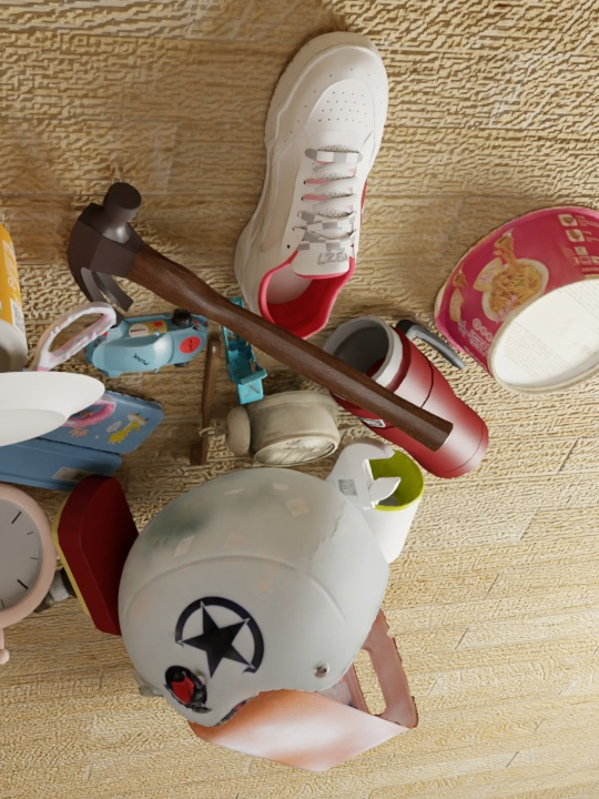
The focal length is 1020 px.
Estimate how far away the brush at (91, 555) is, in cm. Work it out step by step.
Opposite edges: (120, 482), (95, 627)
Real size across the view ≈ 14.0 cm
Apparent size = √((120 - 95)² + (627 - 482)²) = 147 px
Depth = focal length · real size / apparent size = 1020 · 14.0 / 147 = 97.1 cm
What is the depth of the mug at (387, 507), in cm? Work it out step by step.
Opposite edges: (346, 446), (397, 558)
Real size across the view ≈ 12.9 cm
Apparent size = √((397 - 346)² + (558 - 446)²) = 123 px
Depth = focal length · real size / apparent size = 1020 · 12.9 / 123 = 107.0 cm
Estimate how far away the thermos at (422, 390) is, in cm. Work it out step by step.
Opposite edges: (332, 332), (488, 444)
Real size across the view ≈ 17.9 cm
Apparent size = √((488 - 332)² + (444 - 332)²) = 192 px
Depth = focal length · real size / apparent size = 1020 · 17.9 / 192 = 95.1 cm
